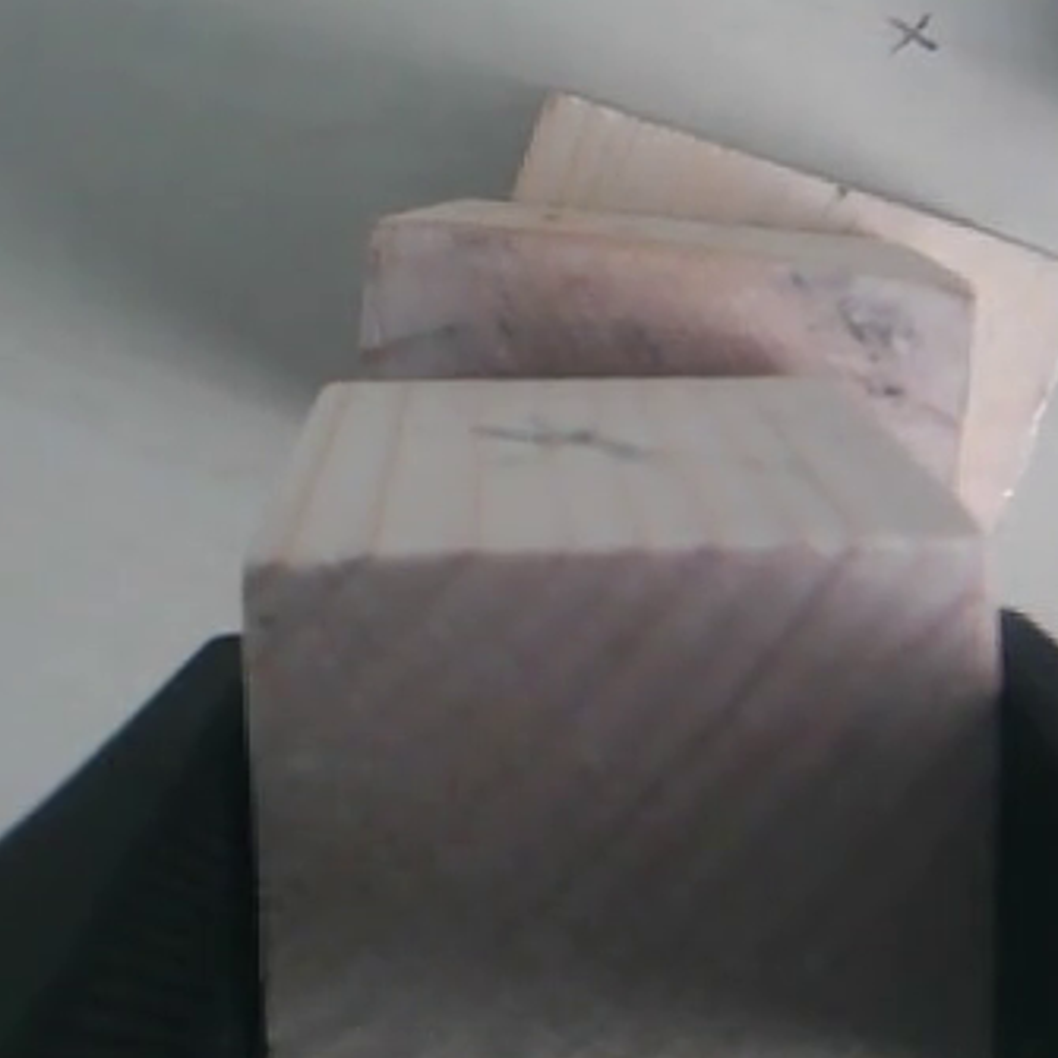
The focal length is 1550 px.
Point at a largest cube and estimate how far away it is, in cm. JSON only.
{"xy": [626, 667], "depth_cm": 10.1}
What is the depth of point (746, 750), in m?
0.102
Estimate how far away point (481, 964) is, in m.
0.103
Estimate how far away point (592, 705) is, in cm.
10.1
